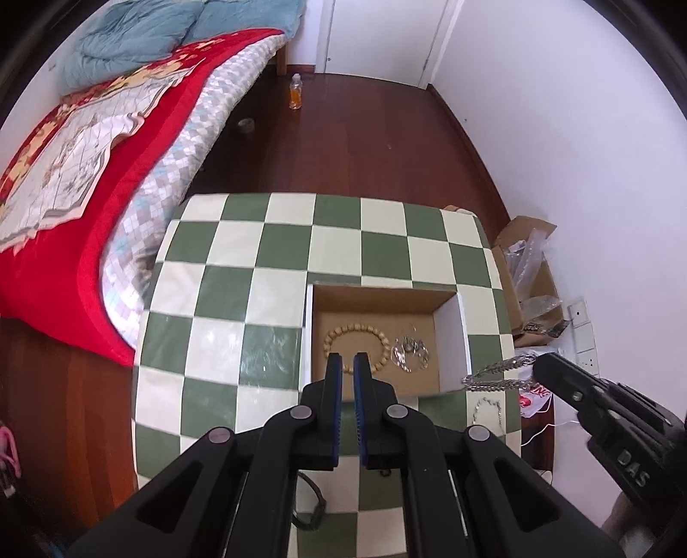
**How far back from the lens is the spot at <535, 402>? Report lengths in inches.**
Estimated at 24.9 inches.

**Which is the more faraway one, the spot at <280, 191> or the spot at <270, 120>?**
Probably the spot at <270, 120>.

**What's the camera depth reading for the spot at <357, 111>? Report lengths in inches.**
The camera is 53.3 inches from the spot at <357, 111>.

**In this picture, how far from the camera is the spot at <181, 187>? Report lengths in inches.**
It's roughly 17.2 inches from the lens.

